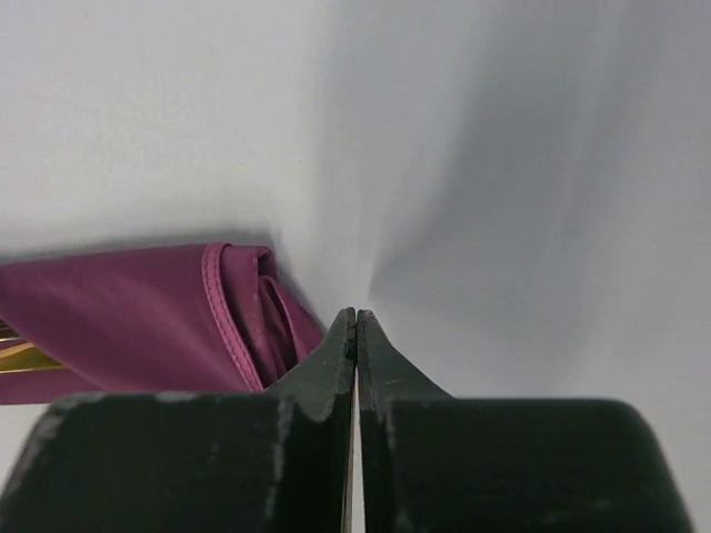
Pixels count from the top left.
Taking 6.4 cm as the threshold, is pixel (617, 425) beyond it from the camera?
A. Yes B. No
B.
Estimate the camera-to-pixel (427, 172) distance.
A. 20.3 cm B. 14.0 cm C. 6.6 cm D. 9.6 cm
B.
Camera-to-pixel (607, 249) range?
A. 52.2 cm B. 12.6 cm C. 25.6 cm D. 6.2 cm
B.
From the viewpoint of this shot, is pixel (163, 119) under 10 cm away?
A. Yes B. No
B.
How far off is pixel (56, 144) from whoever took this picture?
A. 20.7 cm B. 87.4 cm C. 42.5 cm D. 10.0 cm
A.
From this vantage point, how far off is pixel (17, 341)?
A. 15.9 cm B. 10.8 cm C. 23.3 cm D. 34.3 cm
C.
